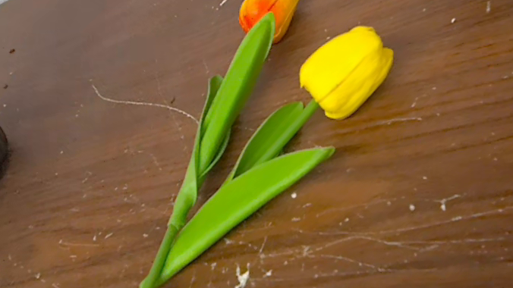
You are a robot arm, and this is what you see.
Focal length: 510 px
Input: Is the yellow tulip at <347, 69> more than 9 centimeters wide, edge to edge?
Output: No
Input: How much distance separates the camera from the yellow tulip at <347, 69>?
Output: Roughly 24.7 centimeters
